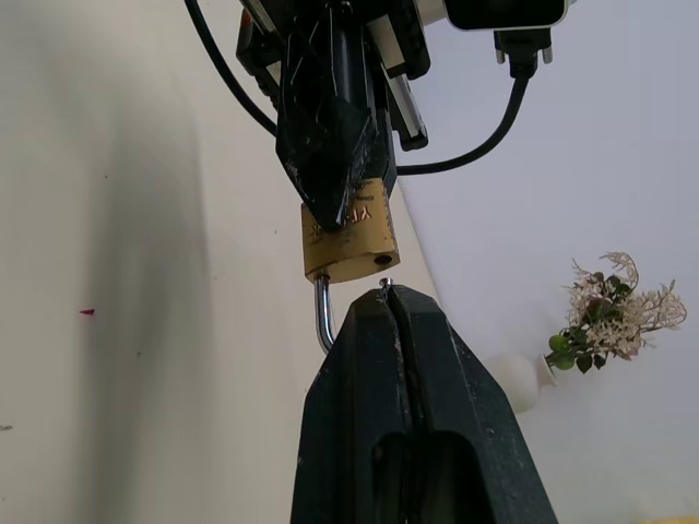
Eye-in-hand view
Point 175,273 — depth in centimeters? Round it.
24
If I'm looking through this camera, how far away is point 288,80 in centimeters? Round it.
12
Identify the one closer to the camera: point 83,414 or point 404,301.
point 404,301
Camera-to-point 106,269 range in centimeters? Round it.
21
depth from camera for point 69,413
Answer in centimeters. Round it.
16
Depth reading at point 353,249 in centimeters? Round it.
11
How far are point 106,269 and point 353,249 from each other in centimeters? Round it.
15
